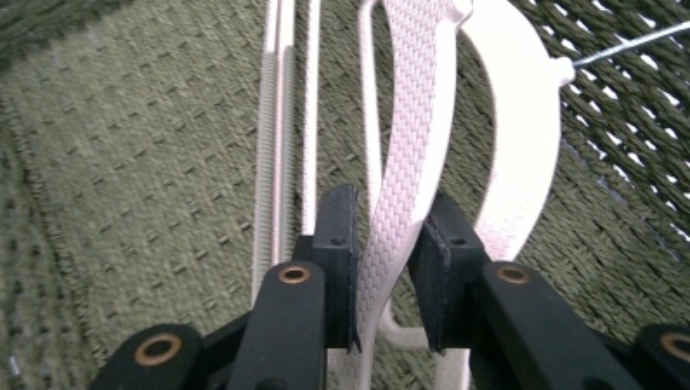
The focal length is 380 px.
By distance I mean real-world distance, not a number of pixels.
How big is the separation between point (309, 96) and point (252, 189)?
2.41 inches

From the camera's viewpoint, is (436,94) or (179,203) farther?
(179,203)

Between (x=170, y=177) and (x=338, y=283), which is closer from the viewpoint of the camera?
(x=338, y=283)

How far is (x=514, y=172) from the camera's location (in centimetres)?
8.8

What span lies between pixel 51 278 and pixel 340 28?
205mm

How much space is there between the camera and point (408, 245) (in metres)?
0.082

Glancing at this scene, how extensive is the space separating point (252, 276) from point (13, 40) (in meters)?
0.216

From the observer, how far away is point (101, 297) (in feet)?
0.609

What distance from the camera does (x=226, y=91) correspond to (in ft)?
0.713

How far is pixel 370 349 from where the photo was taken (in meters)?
0.087

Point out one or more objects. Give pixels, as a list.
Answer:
- textured white hanger [410,160]

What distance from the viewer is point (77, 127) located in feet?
0.714

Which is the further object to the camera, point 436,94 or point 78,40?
point 78,40

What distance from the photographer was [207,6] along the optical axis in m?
0.238

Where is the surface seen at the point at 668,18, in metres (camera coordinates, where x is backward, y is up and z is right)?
(-0.127, 0.060, 0.110)

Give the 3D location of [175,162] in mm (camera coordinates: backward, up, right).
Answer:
(-206, 18, -93)

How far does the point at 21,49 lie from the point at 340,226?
0.895ft

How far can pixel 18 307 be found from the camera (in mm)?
157
